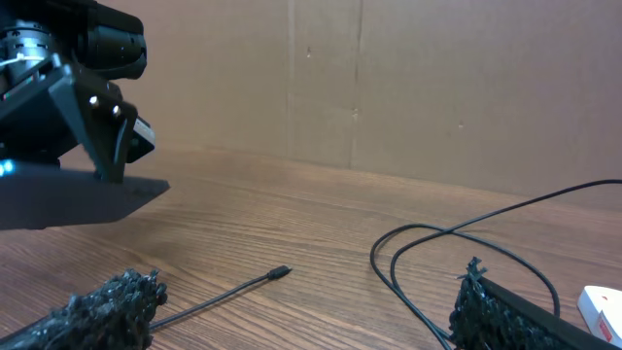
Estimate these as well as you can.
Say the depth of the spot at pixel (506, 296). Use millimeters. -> 76 millimeters
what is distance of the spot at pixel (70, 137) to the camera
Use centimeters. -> 28.5 centimeters
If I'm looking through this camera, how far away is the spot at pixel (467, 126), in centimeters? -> 54.9 centimeters
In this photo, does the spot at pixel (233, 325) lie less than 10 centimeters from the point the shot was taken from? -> no
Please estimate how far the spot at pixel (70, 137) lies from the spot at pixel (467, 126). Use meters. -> 0.564 meters
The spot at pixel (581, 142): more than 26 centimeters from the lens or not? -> yes
